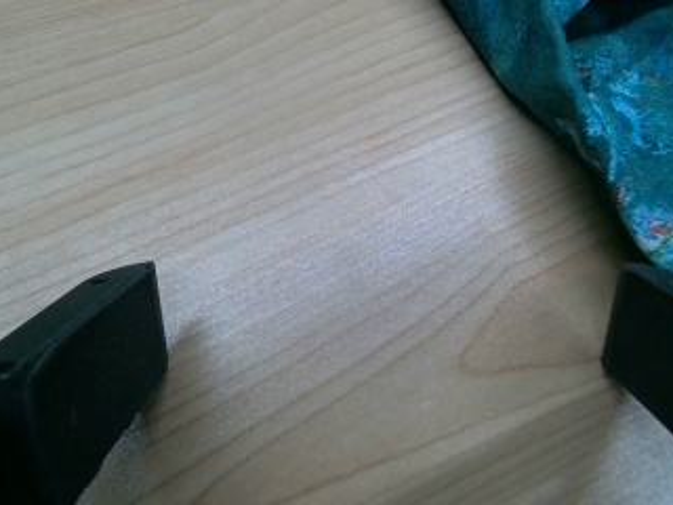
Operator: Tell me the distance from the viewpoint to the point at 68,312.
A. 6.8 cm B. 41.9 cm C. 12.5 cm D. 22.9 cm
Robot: A. 6.8 cm
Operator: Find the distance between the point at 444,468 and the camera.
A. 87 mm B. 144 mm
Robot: A. 87 mm
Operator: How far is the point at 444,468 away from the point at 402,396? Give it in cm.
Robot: 1.5 cm
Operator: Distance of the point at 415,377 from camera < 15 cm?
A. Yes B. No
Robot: A. Yes
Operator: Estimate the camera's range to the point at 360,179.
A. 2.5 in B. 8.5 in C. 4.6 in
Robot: C. 4.6 in
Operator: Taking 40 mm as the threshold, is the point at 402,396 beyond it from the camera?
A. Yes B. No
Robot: A. Yes
